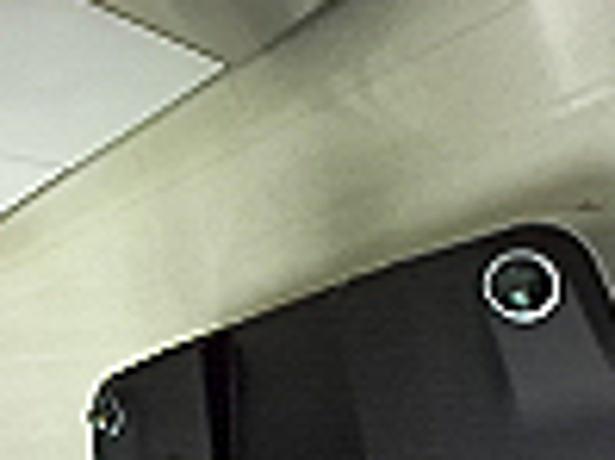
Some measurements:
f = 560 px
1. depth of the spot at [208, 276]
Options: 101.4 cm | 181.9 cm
101.4 cm
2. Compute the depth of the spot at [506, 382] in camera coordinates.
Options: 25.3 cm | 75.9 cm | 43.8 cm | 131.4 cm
43.8 cm
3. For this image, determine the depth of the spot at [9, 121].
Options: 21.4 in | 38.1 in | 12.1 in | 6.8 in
38.1 in
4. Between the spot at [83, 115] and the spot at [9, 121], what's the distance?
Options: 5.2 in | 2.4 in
5.2 in
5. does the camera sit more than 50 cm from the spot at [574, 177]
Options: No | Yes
Yes
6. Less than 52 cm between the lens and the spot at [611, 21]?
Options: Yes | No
No
